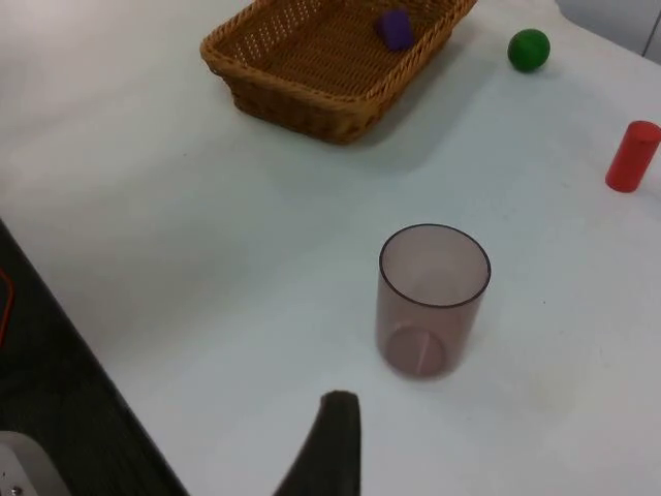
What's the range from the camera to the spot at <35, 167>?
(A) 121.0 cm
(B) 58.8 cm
B
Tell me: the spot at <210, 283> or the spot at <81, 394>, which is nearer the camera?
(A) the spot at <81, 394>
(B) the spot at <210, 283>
B
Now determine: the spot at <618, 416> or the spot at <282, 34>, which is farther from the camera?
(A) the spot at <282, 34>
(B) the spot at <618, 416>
A
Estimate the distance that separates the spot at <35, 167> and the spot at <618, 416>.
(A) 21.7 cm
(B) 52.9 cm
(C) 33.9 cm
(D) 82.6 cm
B
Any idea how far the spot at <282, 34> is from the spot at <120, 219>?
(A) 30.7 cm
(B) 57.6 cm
A
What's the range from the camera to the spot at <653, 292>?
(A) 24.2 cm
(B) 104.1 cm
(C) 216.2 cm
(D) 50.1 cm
D
